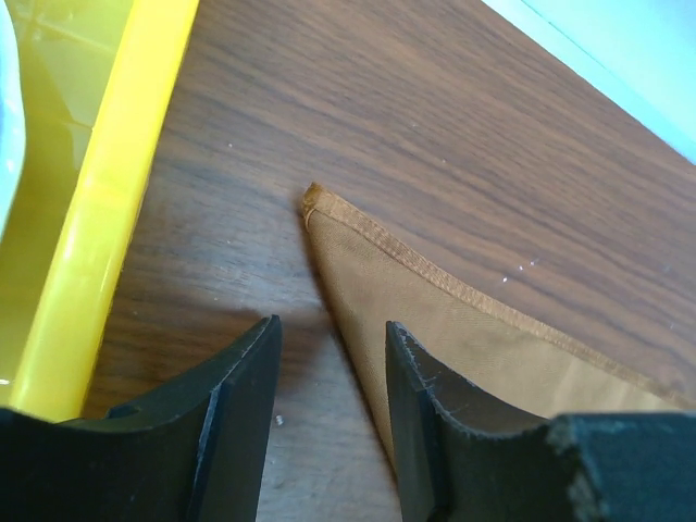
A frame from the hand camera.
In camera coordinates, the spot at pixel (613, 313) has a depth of 25cm.
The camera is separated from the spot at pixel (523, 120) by 23cm.
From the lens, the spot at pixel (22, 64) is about 13cm away.
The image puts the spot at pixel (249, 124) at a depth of 16cm.
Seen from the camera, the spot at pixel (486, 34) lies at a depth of 22cm.
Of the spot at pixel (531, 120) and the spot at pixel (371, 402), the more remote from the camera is the spot at pixel (531, 120).
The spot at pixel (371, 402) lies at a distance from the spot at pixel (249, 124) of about 12cm.
